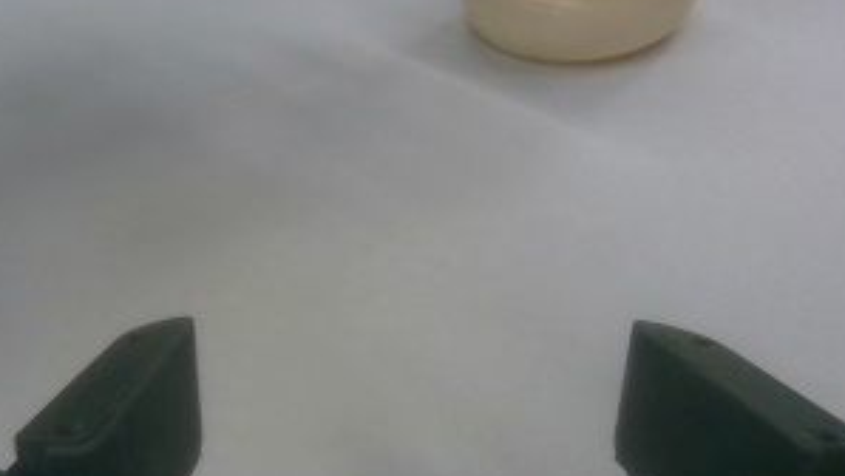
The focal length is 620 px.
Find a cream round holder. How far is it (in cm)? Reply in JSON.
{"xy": [551, 15], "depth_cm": 25.7}
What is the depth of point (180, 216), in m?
0.236
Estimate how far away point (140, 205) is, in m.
0.244
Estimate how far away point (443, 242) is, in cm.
21.0
